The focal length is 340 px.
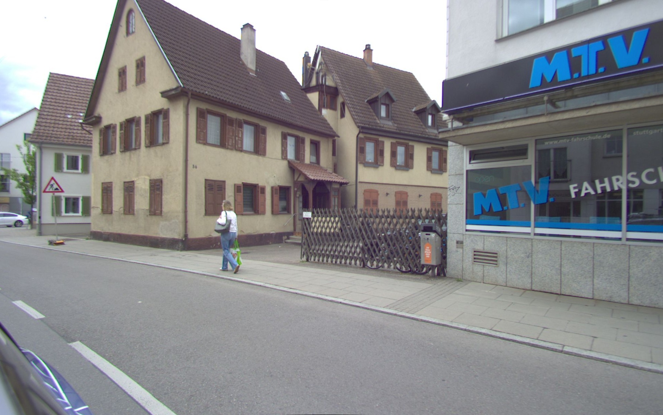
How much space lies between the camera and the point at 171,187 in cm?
1314

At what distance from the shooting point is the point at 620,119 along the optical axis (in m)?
5.33

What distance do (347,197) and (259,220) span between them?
643cm

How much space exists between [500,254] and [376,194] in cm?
1366

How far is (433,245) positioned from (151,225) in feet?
37.6

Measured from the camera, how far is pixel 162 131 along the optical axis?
13.5m

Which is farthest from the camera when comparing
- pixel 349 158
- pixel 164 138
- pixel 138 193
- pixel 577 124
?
pixel 349 158

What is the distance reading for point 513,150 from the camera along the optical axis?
266 inches

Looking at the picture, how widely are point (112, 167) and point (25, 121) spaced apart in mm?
44232

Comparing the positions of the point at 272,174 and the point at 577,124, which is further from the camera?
the point at 272,174

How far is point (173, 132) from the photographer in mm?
13169

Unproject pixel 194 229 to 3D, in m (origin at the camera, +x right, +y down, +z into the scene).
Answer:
(-5.07, 0.84, 13.20)

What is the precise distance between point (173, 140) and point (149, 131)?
185cm

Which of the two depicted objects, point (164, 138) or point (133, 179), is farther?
point (133, 179)

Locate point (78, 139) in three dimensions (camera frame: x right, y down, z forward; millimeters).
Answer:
(-15239, -3962, 21211)

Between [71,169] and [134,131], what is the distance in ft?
39.4

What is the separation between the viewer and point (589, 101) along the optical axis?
5727 mm

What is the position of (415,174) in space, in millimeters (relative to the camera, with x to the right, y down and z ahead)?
(5665, -1963, 21846)

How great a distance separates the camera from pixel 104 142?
1673 cm

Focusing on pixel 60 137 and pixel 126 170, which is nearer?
pixel 126 170

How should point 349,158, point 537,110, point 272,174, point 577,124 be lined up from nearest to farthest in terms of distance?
point 537,110
point 577,124
point 272,174
point 349,158

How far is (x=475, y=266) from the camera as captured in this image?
23.0 feet

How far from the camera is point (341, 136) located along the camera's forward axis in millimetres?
21218
